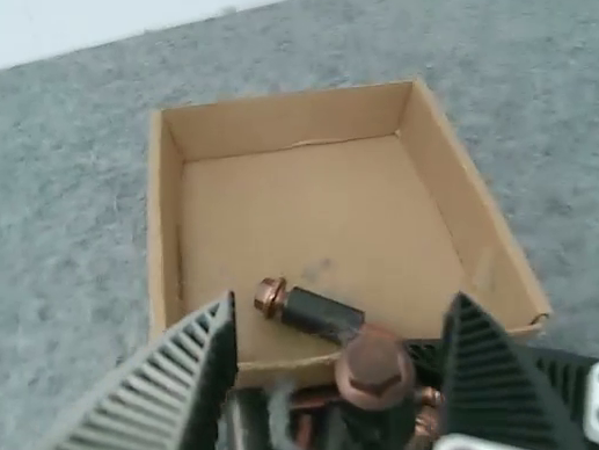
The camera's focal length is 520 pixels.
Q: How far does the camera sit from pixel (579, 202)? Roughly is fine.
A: Approx. 28 centimeters.
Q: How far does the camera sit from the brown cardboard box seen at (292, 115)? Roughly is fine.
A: Approx. 31 centimeters.
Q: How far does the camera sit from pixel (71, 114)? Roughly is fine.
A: Approx. 36 centimeters.
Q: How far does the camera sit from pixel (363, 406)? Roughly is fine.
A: Approx. 13 centimeters.
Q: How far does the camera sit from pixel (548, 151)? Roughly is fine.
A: Approx. 31 centimeters.
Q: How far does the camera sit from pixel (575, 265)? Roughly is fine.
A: Approx. 26 centimeters.
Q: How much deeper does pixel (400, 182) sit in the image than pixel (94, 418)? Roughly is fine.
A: Approx. 22 centimeters.
